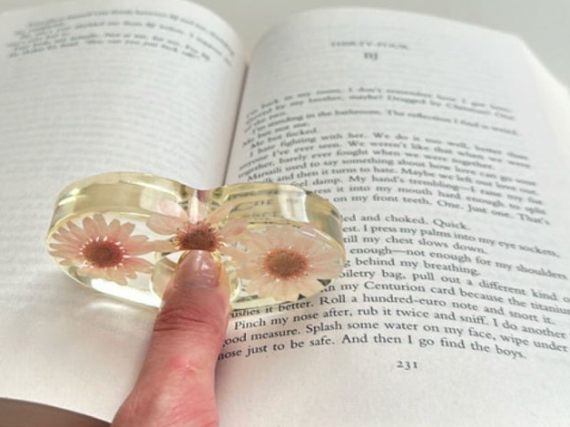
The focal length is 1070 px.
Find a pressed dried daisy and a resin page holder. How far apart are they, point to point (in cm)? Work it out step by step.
Pressed dried daisy: at (285, 262), depth ≈ 30.4 cm
Resin page holder: at (187, 218), depth ≈ 30.2 cm
Offset in the image plane ≈ 3.1 cm
Depth offset = 30.4 - 30.2 = 0.2 cm
Total distance = √(offset in the image plane² + depth offset²) = √(3.1² + 0.2²) = 3.1 cm
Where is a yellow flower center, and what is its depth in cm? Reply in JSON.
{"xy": [286, 264], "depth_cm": 30.5}
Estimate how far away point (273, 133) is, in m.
0.370
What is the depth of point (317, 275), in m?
0.308
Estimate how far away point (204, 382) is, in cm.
29.5
